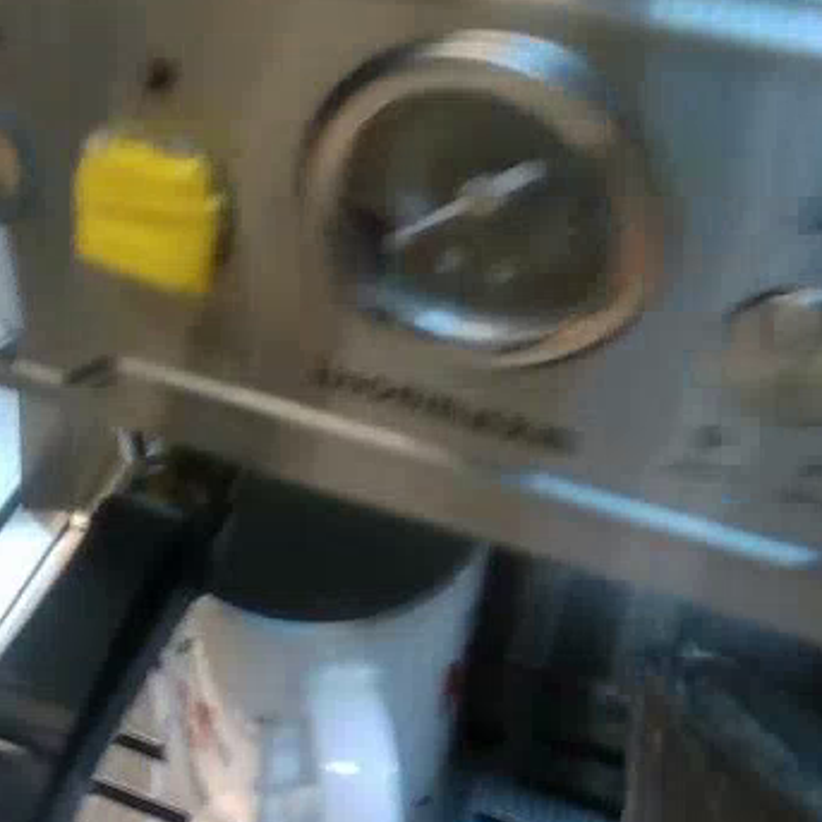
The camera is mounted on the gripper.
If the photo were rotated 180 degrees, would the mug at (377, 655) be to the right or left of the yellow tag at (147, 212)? left
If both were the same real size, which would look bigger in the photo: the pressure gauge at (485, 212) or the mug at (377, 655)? the pressure gauge
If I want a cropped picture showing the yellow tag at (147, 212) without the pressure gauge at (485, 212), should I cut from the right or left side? right
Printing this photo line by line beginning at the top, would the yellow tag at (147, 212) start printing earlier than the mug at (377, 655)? yes
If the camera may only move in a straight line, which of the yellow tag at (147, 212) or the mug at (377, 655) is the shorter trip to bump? the yellow tag
